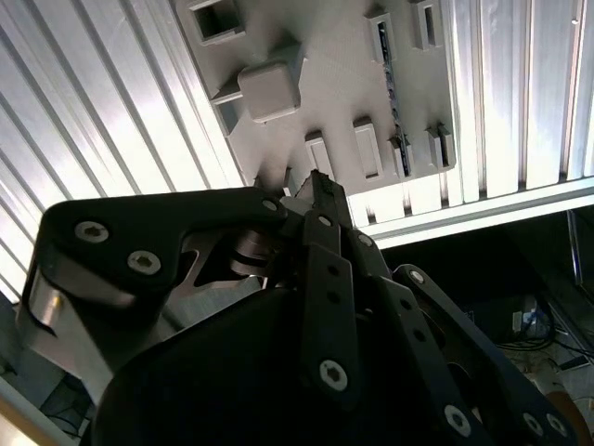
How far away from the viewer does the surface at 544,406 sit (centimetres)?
8.8 centimetres

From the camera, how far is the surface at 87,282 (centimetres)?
7.1 centimetres

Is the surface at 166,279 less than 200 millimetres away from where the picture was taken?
yes

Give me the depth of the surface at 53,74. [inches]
13.3 inches

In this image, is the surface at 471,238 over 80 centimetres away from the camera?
yes

